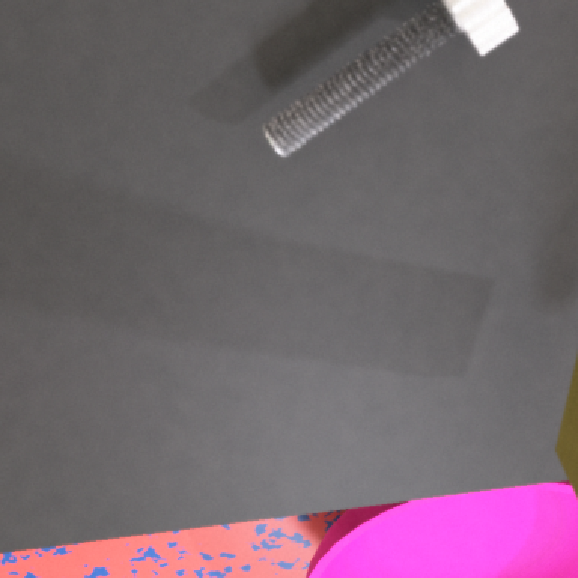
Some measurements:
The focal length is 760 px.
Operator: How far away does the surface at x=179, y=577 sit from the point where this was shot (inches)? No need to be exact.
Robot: 11 inches
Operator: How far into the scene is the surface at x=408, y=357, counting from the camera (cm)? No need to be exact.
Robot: 12 centimeters
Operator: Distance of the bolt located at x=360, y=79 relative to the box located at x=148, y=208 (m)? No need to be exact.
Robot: 0.04 meters
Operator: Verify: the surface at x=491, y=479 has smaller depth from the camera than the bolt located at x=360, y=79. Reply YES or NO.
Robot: NO
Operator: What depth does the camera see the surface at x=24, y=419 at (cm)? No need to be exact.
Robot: 13 centimeters
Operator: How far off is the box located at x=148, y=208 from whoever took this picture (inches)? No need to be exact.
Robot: 4 inches
